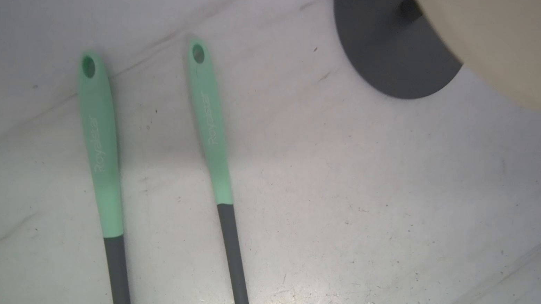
Operator: Do you know how wide the mint green handle near 96,101 is in cm? Number only.
Robot: 2.0
